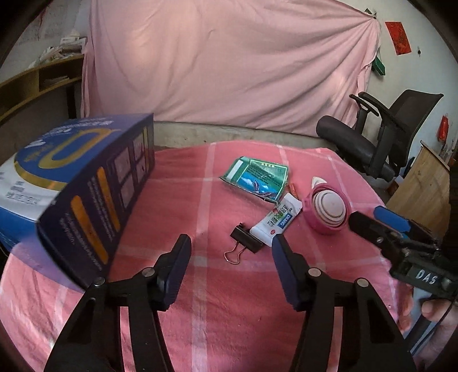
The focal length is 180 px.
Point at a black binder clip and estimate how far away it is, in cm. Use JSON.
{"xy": [245, 242], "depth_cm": 13.4}
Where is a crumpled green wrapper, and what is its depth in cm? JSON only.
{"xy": [258, 179], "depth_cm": 19.7}
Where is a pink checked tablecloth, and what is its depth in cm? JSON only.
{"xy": [200, 286], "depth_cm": 10.6}
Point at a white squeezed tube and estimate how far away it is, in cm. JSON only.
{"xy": [279, 219], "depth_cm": 15.5}
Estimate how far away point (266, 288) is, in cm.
11.1
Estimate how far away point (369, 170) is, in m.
0.526
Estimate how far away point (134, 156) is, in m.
0.142
